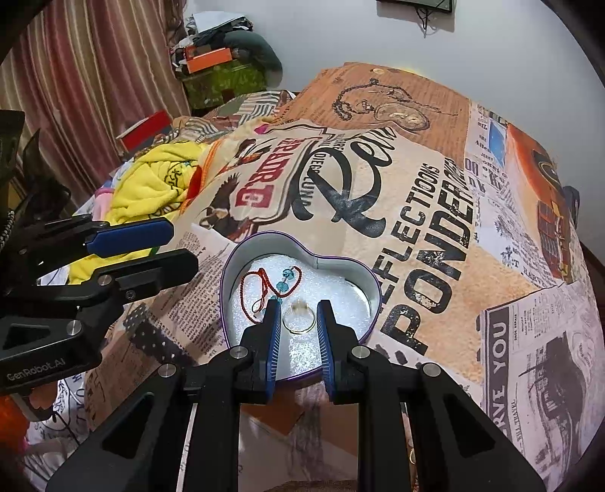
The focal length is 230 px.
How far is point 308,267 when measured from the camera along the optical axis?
15.6cm

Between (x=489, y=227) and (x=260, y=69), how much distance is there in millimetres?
1768

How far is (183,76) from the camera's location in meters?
1.157

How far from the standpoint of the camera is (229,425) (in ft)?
0.155

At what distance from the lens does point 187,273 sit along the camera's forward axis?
0.109 metres

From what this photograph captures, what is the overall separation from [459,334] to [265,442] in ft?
0.527

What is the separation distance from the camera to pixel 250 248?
15.8 centimetres

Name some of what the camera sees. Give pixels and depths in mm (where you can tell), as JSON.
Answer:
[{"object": "printed blanket", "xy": [435, 212], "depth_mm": 186}, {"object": "gold ring", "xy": [299, 321]}, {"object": "purple heart-shaped tin", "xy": [340, 261], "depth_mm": 150}]

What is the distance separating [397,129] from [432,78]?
985 mm

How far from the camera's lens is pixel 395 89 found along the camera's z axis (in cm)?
46.5

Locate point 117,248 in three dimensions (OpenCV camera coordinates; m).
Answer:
(-0.108, -0.001, 0.113)

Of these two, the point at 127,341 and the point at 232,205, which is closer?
the point at 127,341

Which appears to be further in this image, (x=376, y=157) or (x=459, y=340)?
(x=376, y=157)

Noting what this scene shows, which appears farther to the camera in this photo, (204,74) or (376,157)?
(204,74)

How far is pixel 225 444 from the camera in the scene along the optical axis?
0.136 ft

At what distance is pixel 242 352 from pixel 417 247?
16.1cm

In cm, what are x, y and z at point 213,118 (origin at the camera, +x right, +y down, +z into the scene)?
(-37.2, -60.1, 89.5)

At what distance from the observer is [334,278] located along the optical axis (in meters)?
0.151
